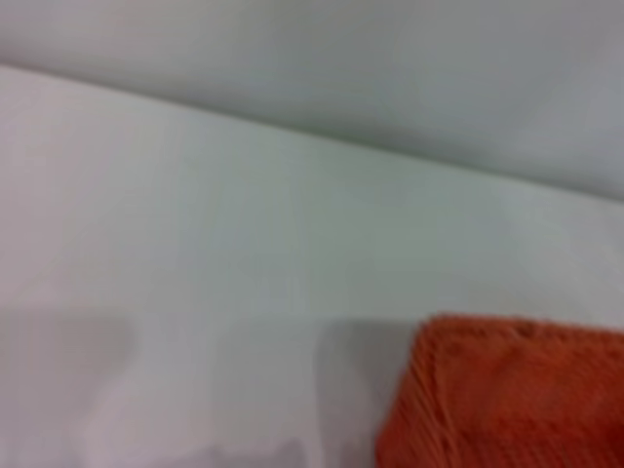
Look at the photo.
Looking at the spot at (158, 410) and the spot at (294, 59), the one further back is the spot at (294, 59).
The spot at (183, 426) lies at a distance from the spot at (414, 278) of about 203mm.
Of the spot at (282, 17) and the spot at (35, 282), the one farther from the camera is the spot at (282, 17).
